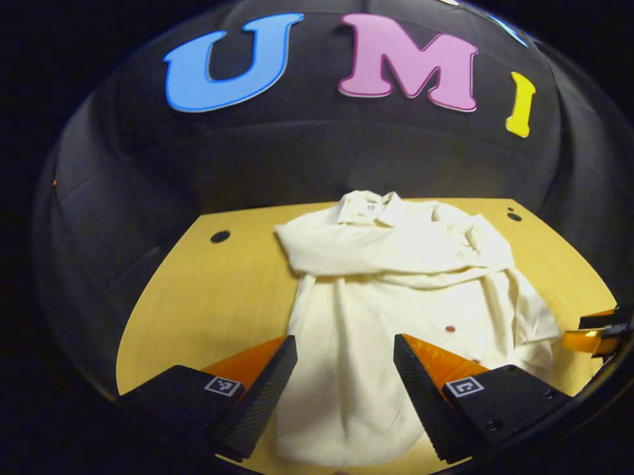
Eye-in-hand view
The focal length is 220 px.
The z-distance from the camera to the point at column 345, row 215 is 18.9 inches.
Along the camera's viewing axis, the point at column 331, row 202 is 22.4 inches out.
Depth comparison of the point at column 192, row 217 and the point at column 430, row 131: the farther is the point at column 192, row 217.
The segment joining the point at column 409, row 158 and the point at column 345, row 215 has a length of 9.3 inches.
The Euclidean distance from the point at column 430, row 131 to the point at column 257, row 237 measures 19.8 inches.
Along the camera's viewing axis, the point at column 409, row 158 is 18.1 inches out.
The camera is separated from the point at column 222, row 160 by 18.1 inches.
